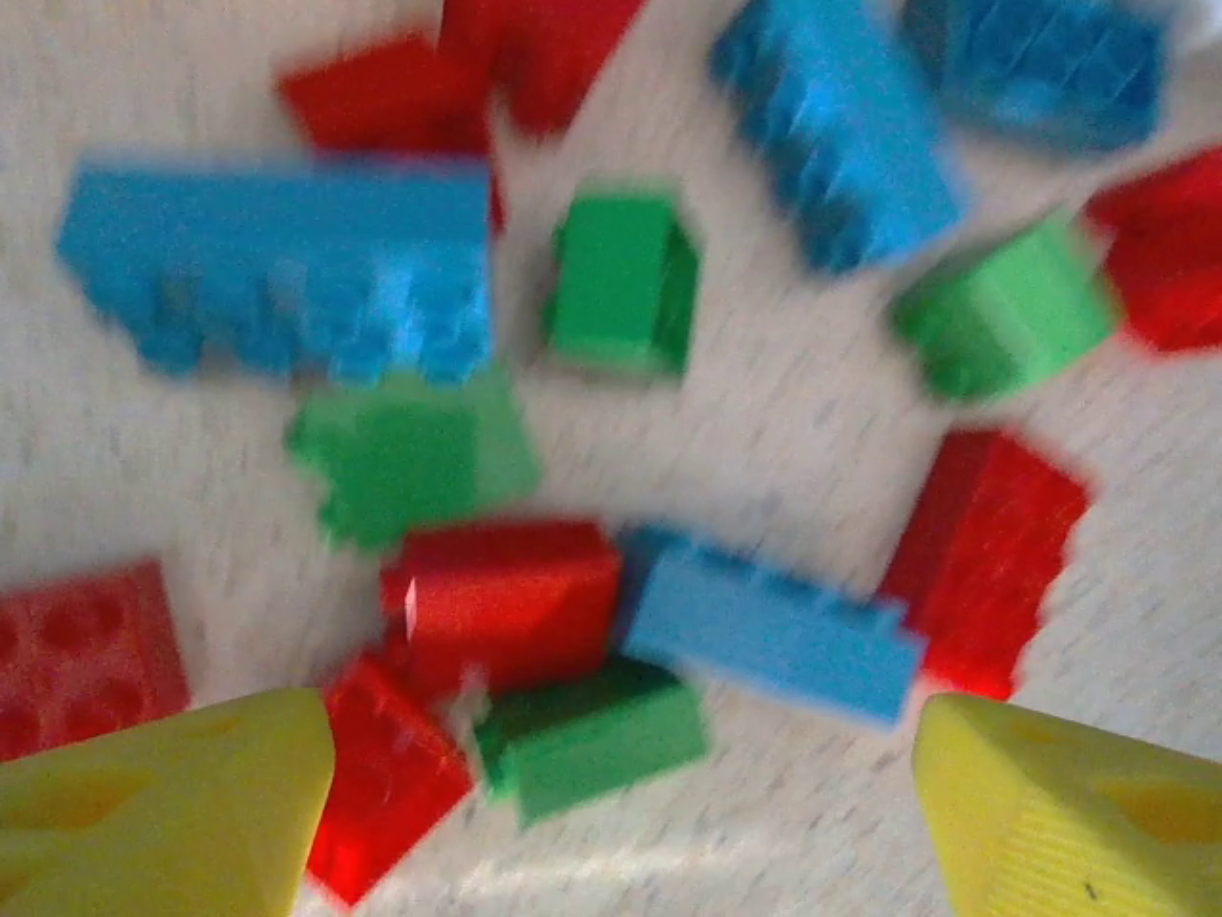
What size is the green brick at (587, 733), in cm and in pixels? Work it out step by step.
Real size ≈ 4.1 cm
Edge pixels: (486, 772), (694, 692)
Size in pixels = √((694 - 486)² + (772 - 692)²) = 223 px
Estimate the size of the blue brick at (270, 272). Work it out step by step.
Real size ≈ 6.2 cm
Edge pixels: (73, 272), (487, 272)
Size in pixels = 487 - 73 = 414 px
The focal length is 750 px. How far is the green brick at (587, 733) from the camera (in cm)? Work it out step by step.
Depth = focal length × real size / size in pixels = 750 × 4.1 / 223 = 13.8 cm
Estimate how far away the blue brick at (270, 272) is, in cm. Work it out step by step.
Depth = focal length × real size / size in pixels = 750 × 6.2 / 414 = 11.2 cm
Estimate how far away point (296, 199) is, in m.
0.115
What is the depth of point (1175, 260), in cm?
18.9
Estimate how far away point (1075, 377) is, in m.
0.207
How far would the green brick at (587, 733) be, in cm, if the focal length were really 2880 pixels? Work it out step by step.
Depth = focal length × real size / size in pixels = 2880 × 4.1 / 223 = 53.0 cm
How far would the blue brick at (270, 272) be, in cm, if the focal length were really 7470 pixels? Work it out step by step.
Depth = focal length × real size / size in pixels = 7470 × 6.2 / 414 = 111.9 cm
